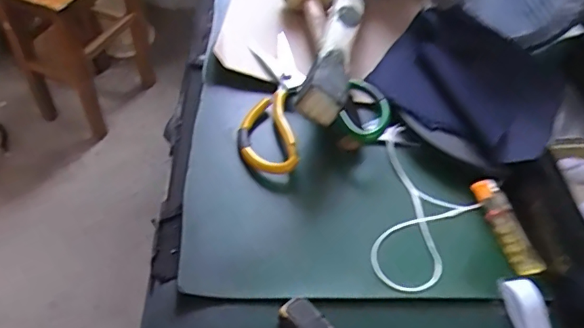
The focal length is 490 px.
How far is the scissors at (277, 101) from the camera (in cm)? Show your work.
Opposite edges: (282, 31), (269, 174)
Real span parallel to the image plane ≈ 14.1 cm
Apparent span = √((282 - 269)² + (174 - 31)²) = 144 px
Depth = focal length × real span / apparent span = 490 × 14.1 / 144 = 48.0 cm
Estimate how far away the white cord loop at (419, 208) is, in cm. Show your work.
Opposite edges: (388, 141), (421, 291)
Real span parallel to the image plane ≈ 13.1 cm
Apparent span = √((421 - 388)² + (291 - 141)²) = 154 px
Depth = focal length × real span / apparent span = 490 × 13.1 / 154 = 41.7 cm
